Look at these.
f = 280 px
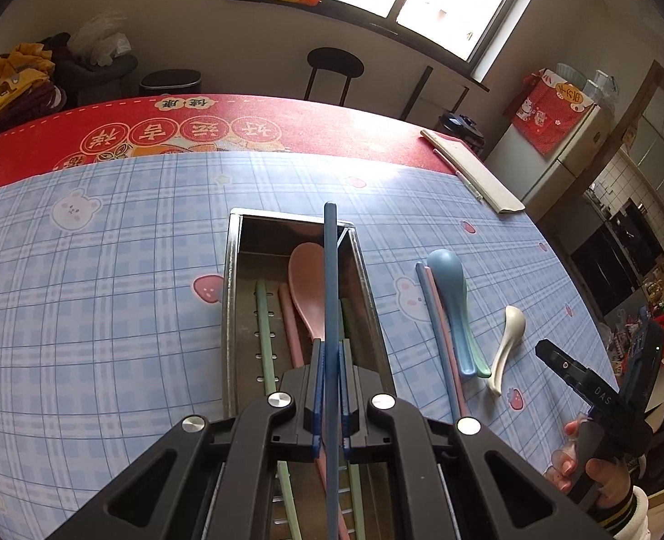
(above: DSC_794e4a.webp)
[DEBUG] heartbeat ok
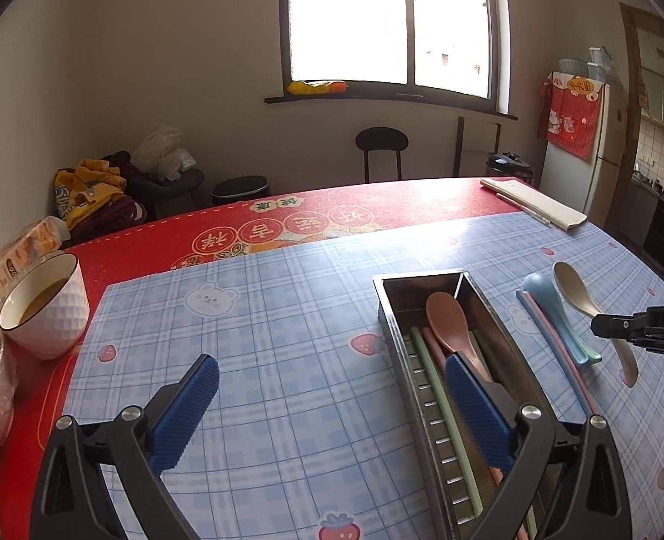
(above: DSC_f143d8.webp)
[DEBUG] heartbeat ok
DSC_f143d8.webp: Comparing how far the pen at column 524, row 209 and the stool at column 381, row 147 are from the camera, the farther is the stool.
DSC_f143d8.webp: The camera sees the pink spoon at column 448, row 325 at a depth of 9.0 inches.
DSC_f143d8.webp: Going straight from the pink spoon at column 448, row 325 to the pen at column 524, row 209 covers 16.9 inches.
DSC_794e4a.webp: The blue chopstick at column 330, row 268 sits 4.7 inches from the camera.
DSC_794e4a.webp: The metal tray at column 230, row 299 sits 5.9 inches from the camera.
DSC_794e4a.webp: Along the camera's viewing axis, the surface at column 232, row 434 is 2.4 inches out.
